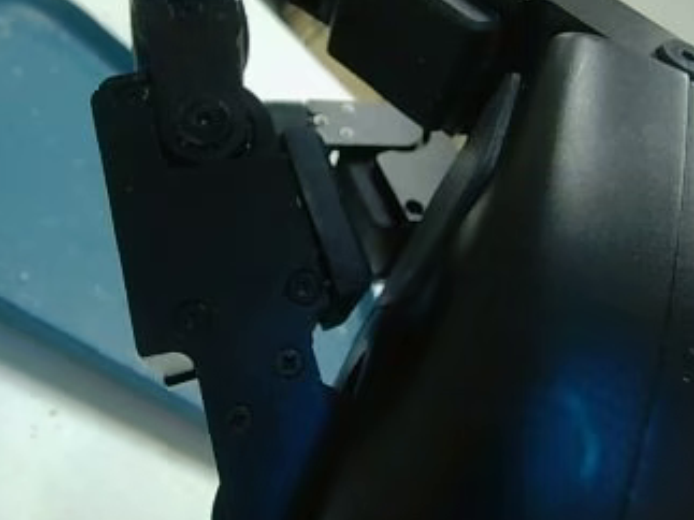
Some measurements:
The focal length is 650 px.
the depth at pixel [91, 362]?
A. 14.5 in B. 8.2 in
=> B. 8.2 in
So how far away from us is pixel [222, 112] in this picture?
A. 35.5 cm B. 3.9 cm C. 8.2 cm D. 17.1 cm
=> C. 8.2 cm
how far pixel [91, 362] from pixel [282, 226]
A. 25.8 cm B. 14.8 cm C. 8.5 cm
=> B. 14.8 cm
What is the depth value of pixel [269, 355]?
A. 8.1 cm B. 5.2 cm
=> A. 8.1 cm
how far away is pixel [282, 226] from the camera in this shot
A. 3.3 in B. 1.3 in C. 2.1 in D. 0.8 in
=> A. 3.3 in
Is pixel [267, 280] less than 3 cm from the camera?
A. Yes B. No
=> B. No
